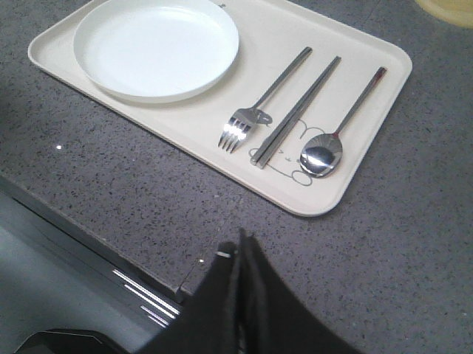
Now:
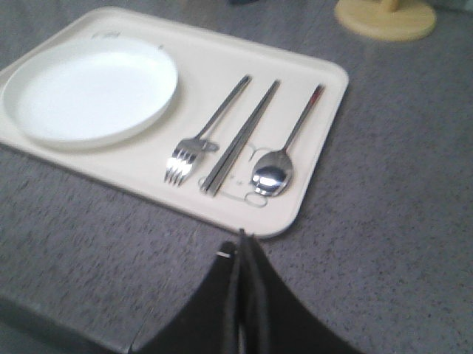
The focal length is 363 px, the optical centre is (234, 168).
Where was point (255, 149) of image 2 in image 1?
[307, 127]
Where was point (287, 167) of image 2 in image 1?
[336, 150]
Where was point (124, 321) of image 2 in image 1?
[173, 268]
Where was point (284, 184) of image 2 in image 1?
[331, 167]
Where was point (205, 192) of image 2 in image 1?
[255, 163]
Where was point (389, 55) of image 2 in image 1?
[460, 45]
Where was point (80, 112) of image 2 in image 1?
[145, 64]
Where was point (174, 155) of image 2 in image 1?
[229, 122]
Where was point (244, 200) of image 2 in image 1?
[291, 176]
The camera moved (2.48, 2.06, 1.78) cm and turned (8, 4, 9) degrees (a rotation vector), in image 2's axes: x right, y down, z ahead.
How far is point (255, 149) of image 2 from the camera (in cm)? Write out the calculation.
Match in image 1: (307, 127)
Lens distortion: small
With the camera's turn undone = (307, 127) rotated by (-8, -4, -9) degrees = (277, 169)
Disparity in x = 277 - 255 = 22 px
Pixels from centre = 277 - 234 = 43 px
Depth = (focal length × move right - pixels from centre × move ahead) / disparity = (363 × 2.48 - 43 × 1.78) / 22 = (900.24 - 76.54) / 22 = 823.7 / 22 = 37.4 cm
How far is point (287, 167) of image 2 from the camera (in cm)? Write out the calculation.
Match in image 1: (336, 150)
Lens distortion: small
With the camera's turn undone = (336, 150) rotated by (-8, -4, -9) degrees = (309, 187)
Disparity in x = 309 - 287 = 22 px
Pixels from centre = 309 - 234 = 75 px
Depth = (focal length × move right - pixels from centre × move ahead) / disparity = (363 × 2.48 - 75 × 1.78) / 22 = (900.24 - 133.5) / 22 = 766.74 / 22 = 34.9 cm
